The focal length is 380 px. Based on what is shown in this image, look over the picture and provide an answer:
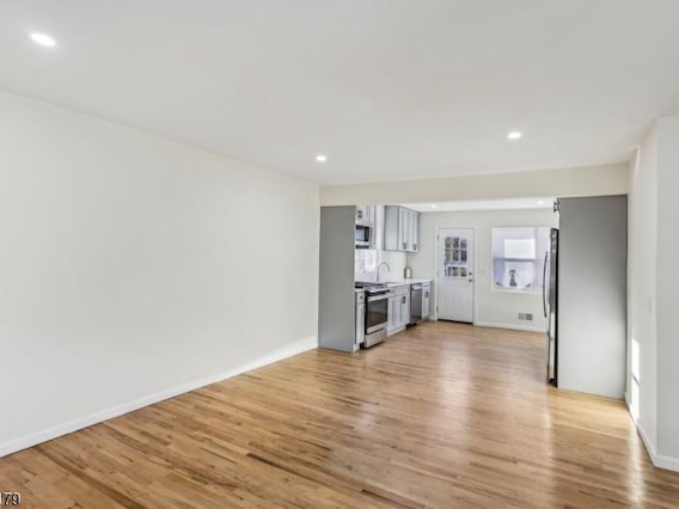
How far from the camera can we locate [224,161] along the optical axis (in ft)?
13.7

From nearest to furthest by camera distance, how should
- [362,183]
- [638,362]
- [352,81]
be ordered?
1. [352,81]
2. [638,362]
3. [362,183]

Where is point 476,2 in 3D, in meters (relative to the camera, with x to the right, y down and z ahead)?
(0.56, -1.03, 1.54)

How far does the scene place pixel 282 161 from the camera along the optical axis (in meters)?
4.35

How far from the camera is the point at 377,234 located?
7045 mm

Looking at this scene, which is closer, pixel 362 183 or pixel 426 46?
pixel 426 46

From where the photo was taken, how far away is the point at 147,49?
1.98 m

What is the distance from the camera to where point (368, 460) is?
2604 mm

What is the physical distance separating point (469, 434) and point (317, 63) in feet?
9.54

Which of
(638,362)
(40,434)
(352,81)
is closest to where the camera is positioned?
(352,81)

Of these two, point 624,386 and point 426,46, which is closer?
point 426,46

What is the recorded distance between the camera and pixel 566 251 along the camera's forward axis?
4145mm

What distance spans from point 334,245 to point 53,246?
11.6ft

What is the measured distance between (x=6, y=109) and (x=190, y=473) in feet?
8.95

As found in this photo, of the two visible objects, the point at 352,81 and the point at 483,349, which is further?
the point at 483,349

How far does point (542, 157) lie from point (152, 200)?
12.6 ft

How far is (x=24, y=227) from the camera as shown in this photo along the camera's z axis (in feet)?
8.65

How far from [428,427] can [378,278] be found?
13.7 feet

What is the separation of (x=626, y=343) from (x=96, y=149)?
529 centimetres

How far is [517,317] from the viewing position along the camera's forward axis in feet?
25.1

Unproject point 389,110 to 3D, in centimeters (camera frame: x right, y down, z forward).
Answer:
(36, -104, 272)

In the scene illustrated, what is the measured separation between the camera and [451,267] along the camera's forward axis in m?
8.43

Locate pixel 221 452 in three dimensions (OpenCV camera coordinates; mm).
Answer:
(-838, 1408, 2677)
